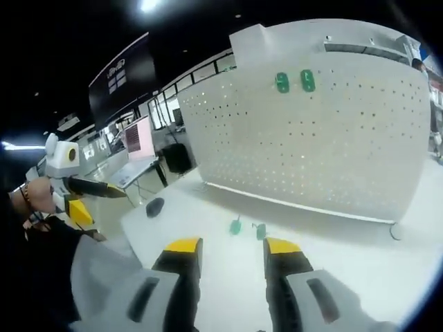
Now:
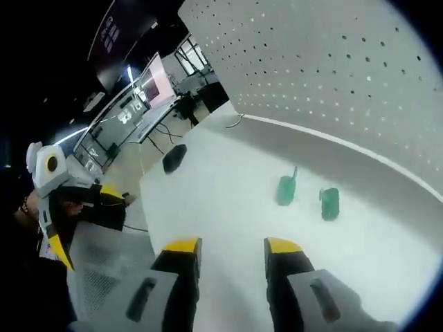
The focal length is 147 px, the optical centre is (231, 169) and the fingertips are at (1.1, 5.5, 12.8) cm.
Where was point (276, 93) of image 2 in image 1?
[235, 166]
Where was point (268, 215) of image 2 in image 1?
[226, 247]
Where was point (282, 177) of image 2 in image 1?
[233, 222]
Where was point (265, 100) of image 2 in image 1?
[225, 172]
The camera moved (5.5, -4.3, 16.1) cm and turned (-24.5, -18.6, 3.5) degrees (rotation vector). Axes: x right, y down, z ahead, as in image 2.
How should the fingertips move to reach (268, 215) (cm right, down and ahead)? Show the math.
Match in image 1: (226, 247)
Lens distortion: too large to triangulate
Depth by eye ≈ 19.0 cm
Right of the camera ≈ 5.2 cm
Down from the camera ≈ 6.2 cm
From the fingertips = (right, down, depth) − fingertips = (5.2, 6.2, 19.0) − (1.1, 5.5, 12.8) = (4.1, 0.7, 6.2) cm
If I closed now, would that point be between the fingertips? no
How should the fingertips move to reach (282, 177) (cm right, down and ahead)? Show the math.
Match in image 1: (233, 222)
Lens distortion: too large to triangulate
Depth by eye ≈ 21.4 cm
Right of the camera ≈ 7.8 cm
Down from the camera ≈ 1.2 cm
From the fingertips = (right, down, depth) − fingertips = (7.8, 1.2, 21.4) − (1.1, 5.5, 12.8) = (6.7, -4.3, 8.6) cm
If I closed now, would that point be between the fingertips? no
